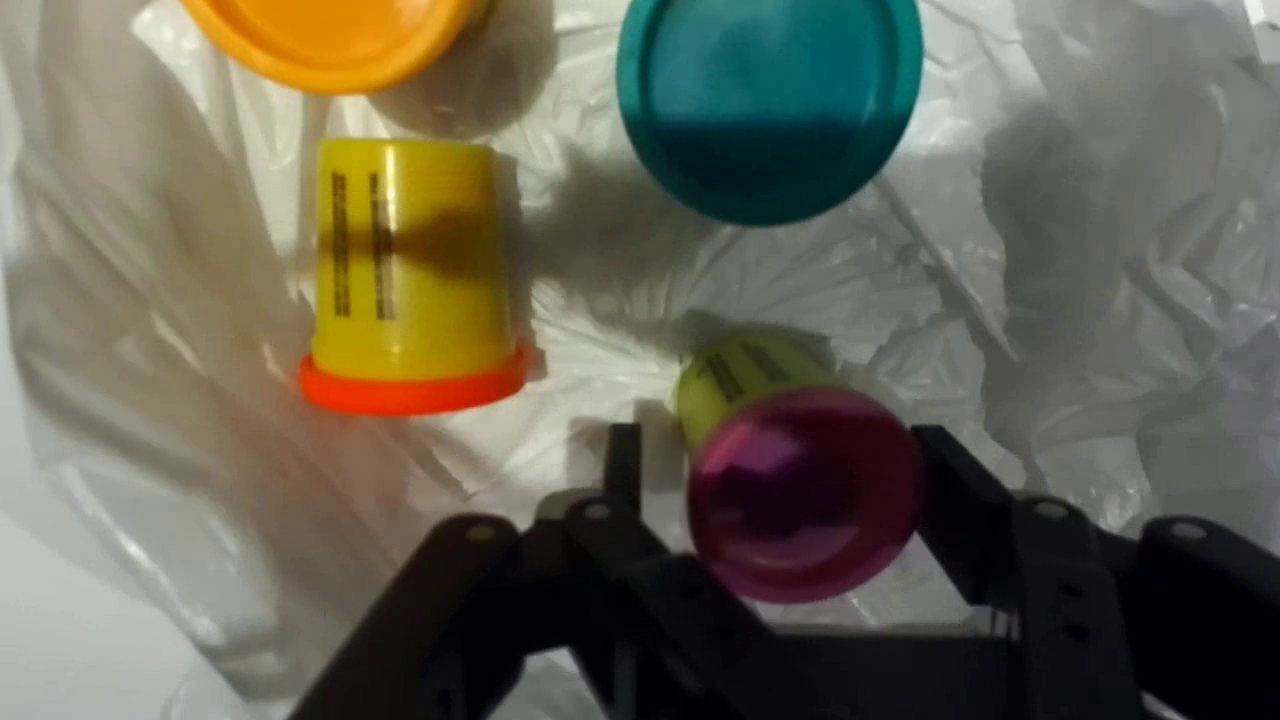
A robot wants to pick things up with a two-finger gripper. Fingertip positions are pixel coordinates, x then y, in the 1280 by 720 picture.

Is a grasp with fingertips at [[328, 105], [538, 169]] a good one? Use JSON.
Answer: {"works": true}

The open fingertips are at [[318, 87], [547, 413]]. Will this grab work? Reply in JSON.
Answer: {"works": true}

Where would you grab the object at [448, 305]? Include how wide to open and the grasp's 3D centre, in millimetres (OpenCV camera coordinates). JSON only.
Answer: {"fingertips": [[326, 104], [533, 405]], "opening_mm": 82, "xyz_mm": [-47, -23, 170]}

